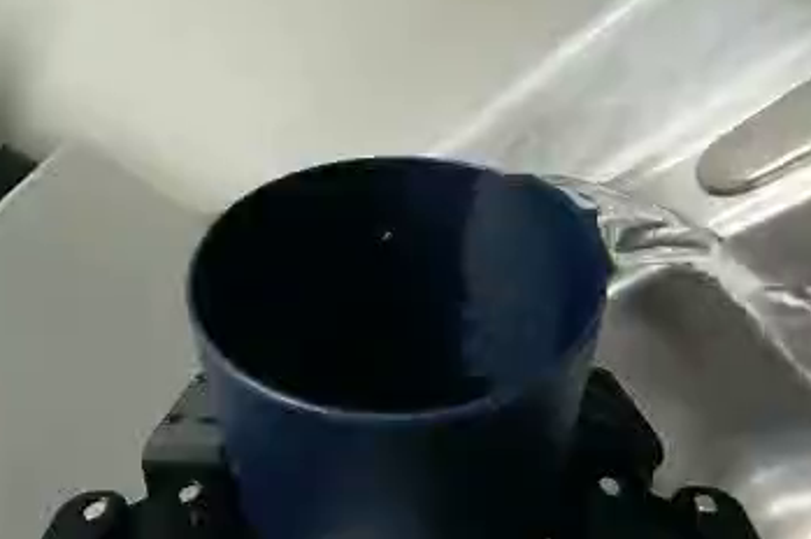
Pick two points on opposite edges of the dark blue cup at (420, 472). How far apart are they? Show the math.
Actual size: about 6.5 cm
Edge pixels: (222, 423), (554, 505)
Size in the image = sqrt((554 - 222)^2 + (505 - 423)^2) = 342 px
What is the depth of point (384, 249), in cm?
15.7
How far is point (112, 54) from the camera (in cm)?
47.7
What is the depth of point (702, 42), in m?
0.359
